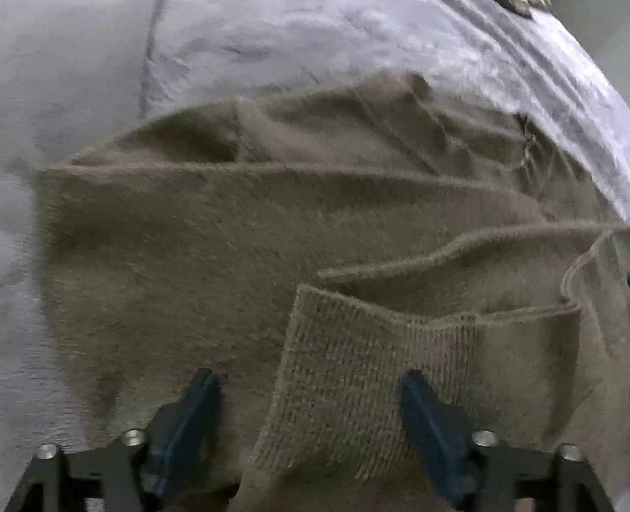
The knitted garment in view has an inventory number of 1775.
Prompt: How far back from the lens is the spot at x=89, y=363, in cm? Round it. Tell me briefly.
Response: The camera depth at the spot at x=89, y=363 is 10 centimetres.

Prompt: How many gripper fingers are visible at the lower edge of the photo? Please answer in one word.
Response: Two

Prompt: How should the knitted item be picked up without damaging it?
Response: Grasp a folded section gently and lift slowly so that the knit does not stretch or snag.

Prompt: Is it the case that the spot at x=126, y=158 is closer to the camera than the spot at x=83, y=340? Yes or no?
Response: No.

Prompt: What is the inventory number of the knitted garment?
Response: 1775

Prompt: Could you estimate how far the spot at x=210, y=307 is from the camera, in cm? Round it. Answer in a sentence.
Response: The camera sees the spot at x=210, y=307 at a depth of 12 centimetres.

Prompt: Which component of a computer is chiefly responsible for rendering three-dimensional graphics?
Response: The graphics processing unit (GPU)

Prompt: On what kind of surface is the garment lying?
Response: A soft, greyish-lavender fabric cover

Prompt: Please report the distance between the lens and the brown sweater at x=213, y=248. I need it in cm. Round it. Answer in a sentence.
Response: The brown sweater at x=213, y=248 appears at a camera distance of 12 centimetres.

